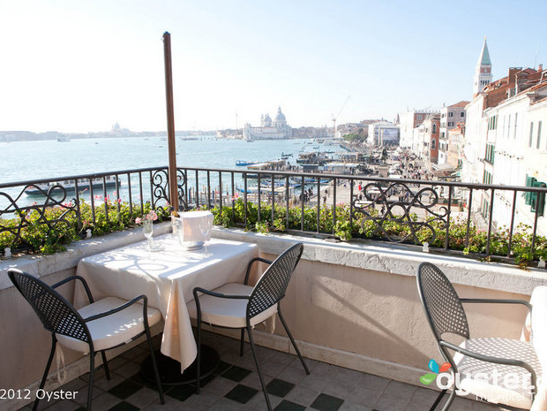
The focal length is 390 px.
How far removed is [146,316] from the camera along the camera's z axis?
299 centimetres

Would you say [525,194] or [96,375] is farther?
[525,194]

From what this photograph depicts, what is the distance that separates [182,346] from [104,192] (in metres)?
1.97

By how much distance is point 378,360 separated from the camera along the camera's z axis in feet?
11.5

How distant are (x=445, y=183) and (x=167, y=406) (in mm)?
2900

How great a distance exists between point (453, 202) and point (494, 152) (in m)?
8.31

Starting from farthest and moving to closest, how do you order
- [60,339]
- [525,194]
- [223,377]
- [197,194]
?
1. [525,194]
2. [197,194]
3. [223,377]
4. [60,339]

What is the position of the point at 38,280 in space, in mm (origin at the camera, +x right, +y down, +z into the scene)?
(-1519, 485, 2534)

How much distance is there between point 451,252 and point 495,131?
36.0 m

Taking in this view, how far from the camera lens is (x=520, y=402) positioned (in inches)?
78.9

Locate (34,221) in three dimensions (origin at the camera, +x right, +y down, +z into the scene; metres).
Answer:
(-2.19, 0.15, 3.59)

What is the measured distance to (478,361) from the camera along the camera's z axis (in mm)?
2348

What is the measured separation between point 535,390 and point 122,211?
414 cm

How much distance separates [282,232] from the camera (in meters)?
4.21

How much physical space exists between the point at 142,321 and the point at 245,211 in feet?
5.62

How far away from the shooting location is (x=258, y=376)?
351cm

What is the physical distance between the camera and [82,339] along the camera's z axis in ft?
8.93

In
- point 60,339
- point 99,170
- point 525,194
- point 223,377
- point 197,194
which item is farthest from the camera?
point 99,170

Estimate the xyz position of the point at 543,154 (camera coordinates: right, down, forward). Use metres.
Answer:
(14.02, -2.65, 19.57)

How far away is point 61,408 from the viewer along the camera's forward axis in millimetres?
3130

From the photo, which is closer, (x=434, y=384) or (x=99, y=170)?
(x=434, y=384)

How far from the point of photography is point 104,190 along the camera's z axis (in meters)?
4.06

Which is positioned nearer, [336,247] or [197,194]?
[336,247]
